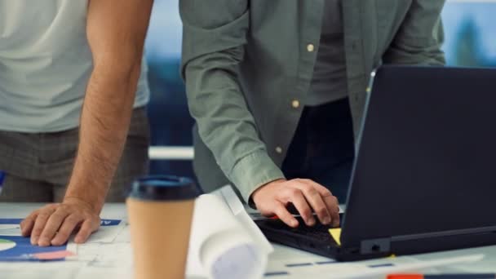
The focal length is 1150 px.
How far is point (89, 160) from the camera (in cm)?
219.1
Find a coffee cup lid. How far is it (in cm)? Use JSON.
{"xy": [164, 188], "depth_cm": 155.6}
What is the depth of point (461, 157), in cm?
177.0
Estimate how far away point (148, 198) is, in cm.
155.6
